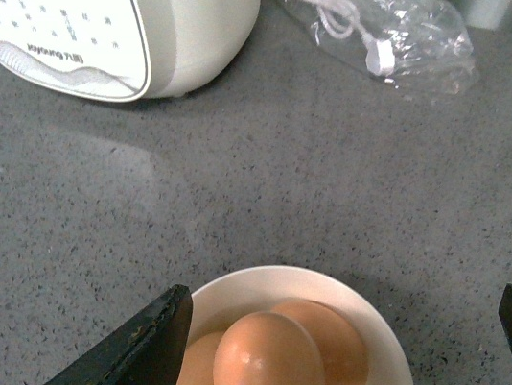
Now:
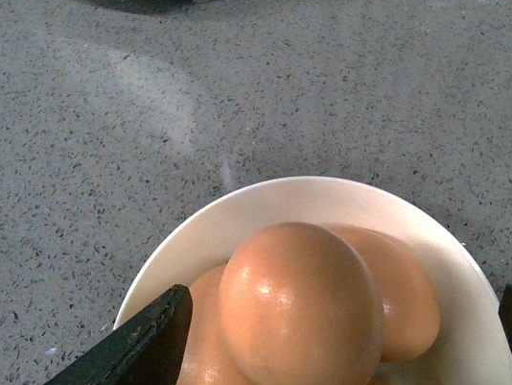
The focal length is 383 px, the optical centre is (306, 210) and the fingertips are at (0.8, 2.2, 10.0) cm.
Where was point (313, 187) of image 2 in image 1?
[274, 273]
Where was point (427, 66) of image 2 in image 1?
[362, 158]
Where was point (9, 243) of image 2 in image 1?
[16, 320]
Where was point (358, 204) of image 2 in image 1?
[308, 286]
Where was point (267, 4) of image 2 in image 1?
[232, 103]
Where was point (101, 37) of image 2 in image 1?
[90, 132]
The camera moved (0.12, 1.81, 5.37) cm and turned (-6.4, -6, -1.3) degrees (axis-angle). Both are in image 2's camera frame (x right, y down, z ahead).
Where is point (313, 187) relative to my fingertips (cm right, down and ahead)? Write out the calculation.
In image 1: (274, 273)
Lens distortion: small
Corrected for the turn = (274, 273) rotated by (6.4, 6, 1.3) degrees = (313, 229)
Parallax in y = 229 − 187 = 42 px
Pixels from centre = 229 − 210 = 19 px
Depth = (focal length × move down − pixels from centre × move ahead) / parallax = (383 × 1.81 − 19 × 5.37) / 42 = (693.23 − 102.03) / 42 = 591.2 / 42 = 14.1 cm
Right of the camera = (x − centre x) × depth / focal length = (313 − 306) × 14.1 / 383 = 0.3 cm
Down from the camera = (y − centre y) × depth / focal length = (187 − 210) × 14.1 / 383 = -0.8 cm
Offset = (right, down, depth) − fingertips = (0.3, -0.8, 14.1) − (0.8, 2.2, 10.0) = (-0.5, -3.0, 4.1) cm
Would closing now pinch that exact spot? no
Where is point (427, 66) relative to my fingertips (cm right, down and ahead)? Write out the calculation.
In image 1: (362, 158)
Lens distortion: small
Corrected for the turn = (362, 158) rotated by (6.4, 6, 1.3) degrees = (407, 114)
Parallax in y = 114 − 66 = 48 px
Pixels from centre = 114 − 210 = -96 px
Depth = (focal length × move down − pixels from centre × move ahead) / parallax = (383 × 1.81 − (-96) × 5.37) / 48 = (693.23 − (-515.52)) / 48 = 1208.75 / 48 = 25.2 cm
Right of the camera = (x − centre x) × depth / focal length = (427 − 306) × 25.2 / 383 = 8.0 cm
Down from the camera = (y − centre y) × depth / focal length = (66 − 210) × 25.2 / 383 = -9.5 cm
Offset = (right, down, depth) − fingertips = (8.0, -9.5, 25.2) − (0.8, 2.2, 10.0) = (7.2, -11.7, 15.2) cm
Would closing now pinch that exact spot? no
